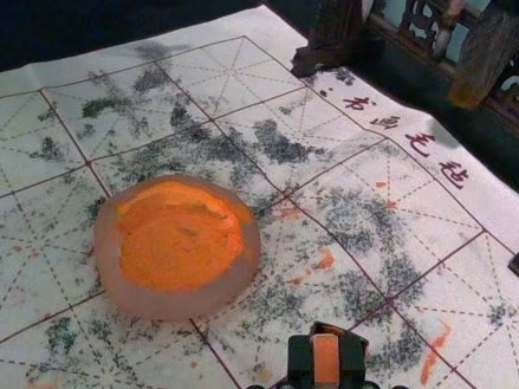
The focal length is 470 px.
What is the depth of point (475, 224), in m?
0.321
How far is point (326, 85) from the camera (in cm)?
42.0
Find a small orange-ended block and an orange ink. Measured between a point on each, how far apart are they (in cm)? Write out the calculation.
Small orange-ended block: pixel (324, 342), depth ≈ 15.3 cm
Orange ink: pixel (440, 341), depth ≈ 25.9 cm
Difference across the image ≈ 7.7 cm
Depth difference = 25.9 − 15.3 = 10.6 cm
Straight-line distance = √(difference across the image² + depth difference²) = √(7.7² + 10.6²) = 13.1 cm
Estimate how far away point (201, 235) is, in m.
0.276
